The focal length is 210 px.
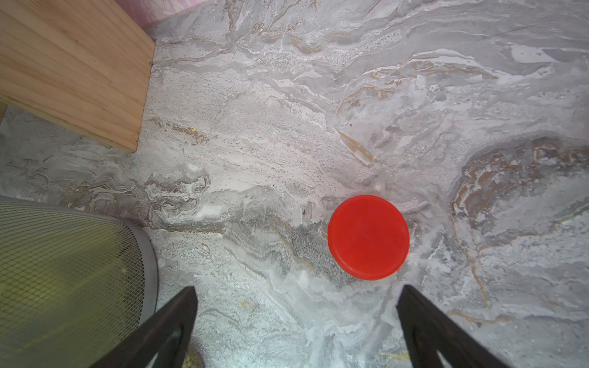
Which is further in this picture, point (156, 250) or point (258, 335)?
point (156, 250)

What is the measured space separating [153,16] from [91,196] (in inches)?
13.31

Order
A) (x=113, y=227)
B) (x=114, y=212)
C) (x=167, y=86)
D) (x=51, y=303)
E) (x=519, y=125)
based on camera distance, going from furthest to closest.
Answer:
(x=167, y=86), (x=114, y=212), (x=113, y=227), (x=519, y=125), (x=51, y=303)

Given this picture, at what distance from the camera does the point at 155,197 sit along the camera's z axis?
0.279 metres

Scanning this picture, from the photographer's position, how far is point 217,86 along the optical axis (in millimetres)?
305

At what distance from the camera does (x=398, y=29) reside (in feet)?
0.829

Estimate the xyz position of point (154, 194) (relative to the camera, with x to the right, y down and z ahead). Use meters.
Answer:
(-0.192, 0.018, 0.281)

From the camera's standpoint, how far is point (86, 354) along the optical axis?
6.90 inches

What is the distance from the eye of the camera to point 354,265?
17.1 cm

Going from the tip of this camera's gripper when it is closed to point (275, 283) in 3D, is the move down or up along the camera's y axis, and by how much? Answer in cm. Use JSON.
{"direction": "down", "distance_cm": 4.8}

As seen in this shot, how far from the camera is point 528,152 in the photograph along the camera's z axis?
0.186 meters

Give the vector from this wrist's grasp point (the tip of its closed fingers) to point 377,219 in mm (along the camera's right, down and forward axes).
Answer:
(70, -20, 81)

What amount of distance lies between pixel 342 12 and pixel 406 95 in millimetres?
149

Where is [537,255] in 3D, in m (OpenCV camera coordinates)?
(0.196, 0.056, 0.166)

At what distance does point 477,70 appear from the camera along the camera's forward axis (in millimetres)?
216

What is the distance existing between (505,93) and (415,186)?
125 mm

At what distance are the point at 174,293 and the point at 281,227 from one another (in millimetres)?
146

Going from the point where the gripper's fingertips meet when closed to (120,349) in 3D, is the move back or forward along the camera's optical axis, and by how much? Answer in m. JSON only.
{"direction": "back", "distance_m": 0.034}

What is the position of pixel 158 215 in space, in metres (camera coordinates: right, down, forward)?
(-0.179, 0.043, 0.270)

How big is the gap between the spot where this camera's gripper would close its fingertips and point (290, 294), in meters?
0.123

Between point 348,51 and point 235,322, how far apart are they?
12.60 inches

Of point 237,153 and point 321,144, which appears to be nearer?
point 321,144

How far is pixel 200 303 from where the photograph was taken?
0.226m

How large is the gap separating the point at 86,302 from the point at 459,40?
440 mm

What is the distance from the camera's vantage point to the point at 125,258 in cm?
22.4

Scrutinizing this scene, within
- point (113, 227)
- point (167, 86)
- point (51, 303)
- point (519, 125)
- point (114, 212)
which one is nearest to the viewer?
point (51, 303)
